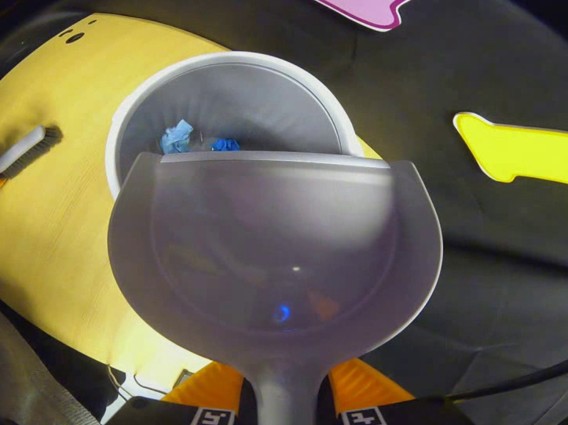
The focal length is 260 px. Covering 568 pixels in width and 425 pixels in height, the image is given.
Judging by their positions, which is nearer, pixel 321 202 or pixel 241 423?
pixel 241 423

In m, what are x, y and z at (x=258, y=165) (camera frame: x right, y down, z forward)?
(-0.017, -0.037, 0.171)

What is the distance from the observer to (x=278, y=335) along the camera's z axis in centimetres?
13.4

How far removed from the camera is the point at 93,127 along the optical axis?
0.328m

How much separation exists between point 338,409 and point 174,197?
0.173m

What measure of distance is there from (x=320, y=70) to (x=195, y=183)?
0.961 ft

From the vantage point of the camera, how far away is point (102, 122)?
0.335m

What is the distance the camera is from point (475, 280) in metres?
0.407

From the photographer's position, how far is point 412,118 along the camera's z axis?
0.288m

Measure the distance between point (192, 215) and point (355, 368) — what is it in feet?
0.482

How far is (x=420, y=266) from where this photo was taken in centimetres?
13.1

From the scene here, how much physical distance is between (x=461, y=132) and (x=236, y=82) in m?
0.260

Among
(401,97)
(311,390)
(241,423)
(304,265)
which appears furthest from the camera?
(401,97)

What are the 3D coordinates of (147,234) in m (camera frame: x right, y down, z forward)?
(-0.093, 0.015, 0.151)

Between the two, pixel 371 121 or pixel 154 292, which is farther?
pixel 371 121

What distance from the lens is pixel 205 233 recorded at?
16.5cm

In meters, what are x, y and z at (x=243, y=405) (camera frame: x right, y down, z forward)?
(-0.016, 0.083, 0.068)

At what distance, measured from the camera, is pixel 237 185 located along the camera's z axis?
0.559ft

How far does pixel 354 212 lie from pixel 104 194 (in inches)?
15.07

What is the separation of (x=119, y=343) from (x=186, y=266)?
13.64 inches

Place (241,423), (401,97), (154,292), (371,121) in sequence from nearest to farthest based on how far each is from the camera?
1. (241,423)
2. (154,292)
3. (401,97)
4. (371,121)

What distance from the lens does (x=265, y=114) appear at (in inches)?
10.11

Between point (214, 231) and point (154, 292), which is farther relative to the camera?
point (214, 231)
